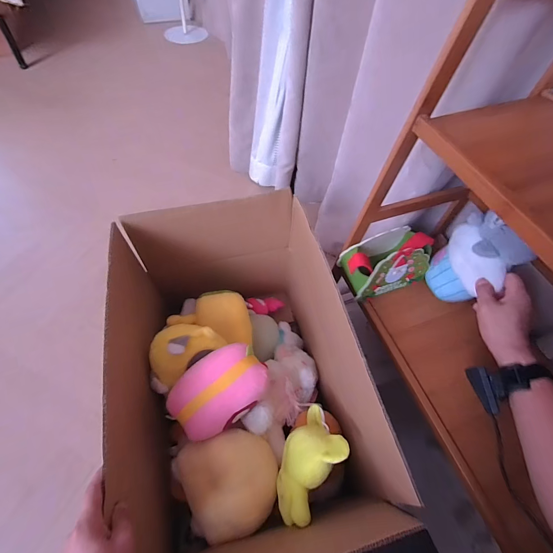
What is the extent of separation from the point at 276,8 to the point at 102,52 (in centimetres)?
158.5

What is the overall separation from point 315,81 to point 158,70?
160.9 cm

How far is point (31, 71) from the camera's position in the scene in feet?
5.803

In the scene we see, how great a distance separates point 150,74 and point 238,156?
122.2cm

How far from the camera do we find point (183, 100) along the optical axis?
2.118m

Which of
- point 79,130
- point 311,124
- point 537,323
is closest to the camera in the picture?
point 537,323

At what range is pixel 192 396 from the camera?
58.2 cm

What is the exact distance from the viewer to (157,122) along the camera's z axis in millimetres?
2024

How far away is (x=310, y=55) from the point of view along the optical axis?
0.866m

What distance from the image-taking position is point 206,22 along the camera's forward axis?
2176 mm

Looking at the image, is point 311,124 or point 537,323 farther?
point 311,124

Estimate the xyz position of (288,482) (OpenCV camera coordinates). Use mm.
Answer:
(21, 364, 553)

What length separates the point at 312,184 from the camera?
1236mm

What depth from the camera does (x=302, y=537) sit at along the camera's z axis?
525 millimetres

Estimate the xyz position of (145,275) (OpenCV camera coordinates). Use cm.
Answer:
(-33.2, -0.2, 79.1)

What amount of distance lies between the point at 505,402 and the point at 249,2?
1.172m

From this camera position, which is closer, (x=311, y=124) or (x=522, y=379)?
(x=522, y=379)

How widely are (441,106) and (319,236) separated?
2.328 feet

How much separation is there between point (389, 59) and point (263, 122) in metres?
0.623

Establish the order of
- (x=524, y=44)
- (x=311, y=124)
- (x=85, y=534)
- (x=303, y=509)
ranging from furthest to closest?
(x=311, y=124), (x=303, y=509), (x=524, y=44), (x=85, y=534)

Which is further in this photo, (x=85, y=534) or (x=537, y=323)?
(x=537, y=323)

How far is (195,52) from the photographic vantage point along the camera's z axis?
2135mm

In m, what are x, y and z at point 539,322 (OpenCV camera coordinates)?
(0.502, 0.087, 0.598)
